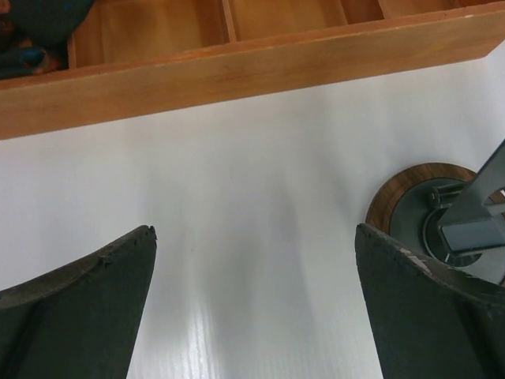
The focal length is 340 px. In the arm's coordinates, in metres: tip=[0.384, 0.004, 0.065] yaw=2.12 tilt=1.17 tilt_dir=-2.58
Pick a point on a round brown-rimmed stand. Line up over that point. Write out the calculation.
Round brown-rimmed stand: pixel (399, 212)
Going straight down, the gripper lands at: (257, 247)
Error right in the picture ≈ 0.083 m
Error up in the picture ≈ 0.018 m
Picture right, in the arm's axes = (cos(yaw), sin(yaw)) = (cos(2.12), sin(2.12)) = (-0.522, 0.853)
Picture up, in the arm's axes = (-sin(yaw), cos(yaw)) = (-0.853, -0.522)
Move = error right · picture right + error up · picture up = 0.083 · (-0.522, 0.853) + 0.018 · (-0.853, -0.522) = (-0.059, 0.061) m
Target = tip + move = (0.384, 0.004) + (-0.059, 0.061) = (0.325, 0.065) m
Length of the move = √((-0.059)² + 0.061²) = 0.085 m
Already lined up (within 0.02 m)? 0.085 ≥ 0.02, so no
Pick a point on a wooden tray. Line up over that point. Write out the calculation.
Wooden tray: pixel (294, 45)
Going straight down, the gripper lands at: (257, 247)
Error right in the picture ≈ 0.021 m
Error up in the picture ≈ 0.101 m
Picture right, in the arm's axes = (cos(yaw), sin(yaw)) = (cos(2.12), sin(2.12)) = (-0.522, 0.853)
Picture up, in the arm's axes = (-sin(yaw), cos(yaw)) = (-0.853, -0.522)
Move = error right · picture right + error up · picture up = 0.021 · (-0.522, 0.853) + 0.101 · (-0.853, -0.522) = (-0.097, -0.035) m
Target = tip + move = (0.384, 0.004) + (-0.097, -0.035) = (0.287, -0.031) m
Length of the move = √((-0.097)² + (-0.035)²) = 0.103 m
Already lined up (within 0.02 m)? 0.103 ≥ 0.02, so no
